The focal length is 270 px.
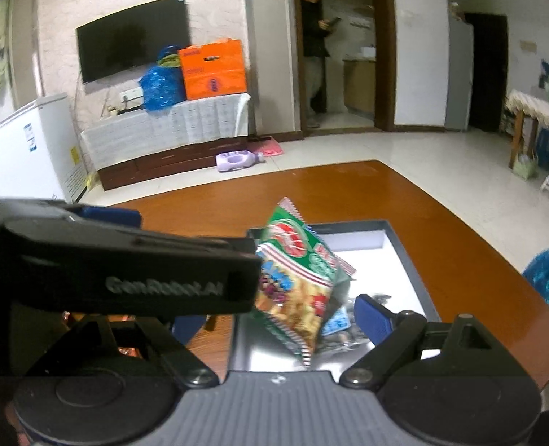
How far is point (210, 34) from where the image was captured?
183.3cm

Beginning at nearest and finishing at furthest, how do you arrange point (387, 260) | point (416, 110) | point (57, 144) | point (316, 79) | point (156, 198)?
point (387, 260) → point (156, 198) → point (57, 144) → point (416, 110) → point (316, 79)

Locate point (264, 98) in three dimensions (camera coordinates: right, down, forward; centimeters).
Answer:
(-9.2, -110.1, 219.4)

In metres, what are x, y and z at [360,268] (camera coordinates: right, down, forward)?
(0.101, 0.053, 0.303)

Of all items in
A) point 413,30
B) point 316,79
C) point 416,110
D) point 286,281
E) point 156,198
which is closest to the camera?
point 286,281

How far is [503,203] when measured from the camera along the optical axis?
1.364m

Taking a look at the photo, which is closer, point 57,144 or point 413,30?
point 57,144

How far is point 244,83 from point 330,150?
0.901 m

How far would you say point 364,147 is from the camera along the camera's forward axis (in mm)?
2224

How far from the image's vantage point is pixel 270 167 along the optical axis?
1901 mm

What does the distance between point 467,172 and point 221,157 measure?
1.971 m

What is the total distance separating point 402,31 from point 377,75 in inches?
25.18

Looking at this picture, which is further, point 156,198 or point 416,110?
point 416,110

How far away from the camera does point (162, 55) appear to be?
166.5 cm

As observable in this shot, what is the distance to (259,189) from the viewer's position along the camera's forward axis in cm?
50.9

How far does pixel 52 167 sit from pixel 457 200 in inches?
110.03

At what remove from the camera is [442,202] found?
1.408 meters

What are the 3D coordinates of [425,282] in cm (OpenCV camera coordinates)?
(18.7, 7.2, 28.9)

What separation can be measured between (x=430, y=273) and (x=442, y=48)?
3496 millimetres

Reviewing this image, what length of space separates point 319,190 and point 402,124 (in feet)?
9.245

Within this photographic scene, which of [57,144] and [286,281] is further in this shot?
[57,144]

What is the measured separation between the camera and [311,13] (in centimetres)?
289.4

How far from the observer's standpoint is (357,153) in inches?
82.88
